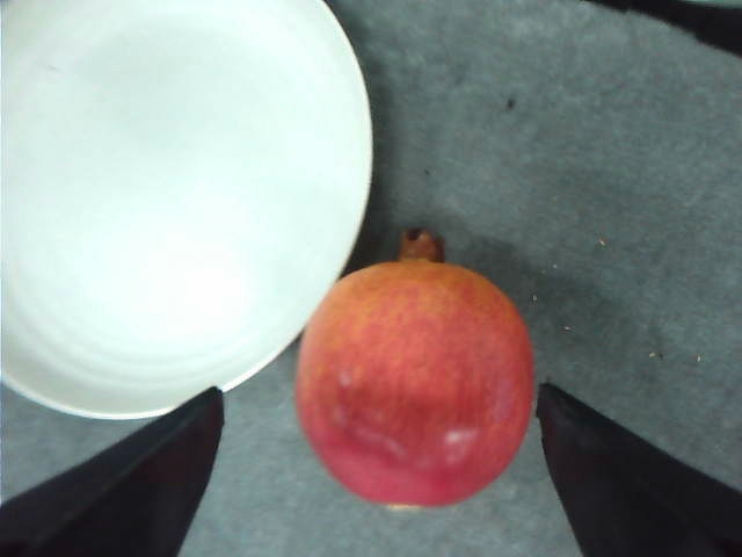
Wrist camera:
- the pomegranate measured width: 71 millimetres
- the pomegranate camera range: 137 millimetres
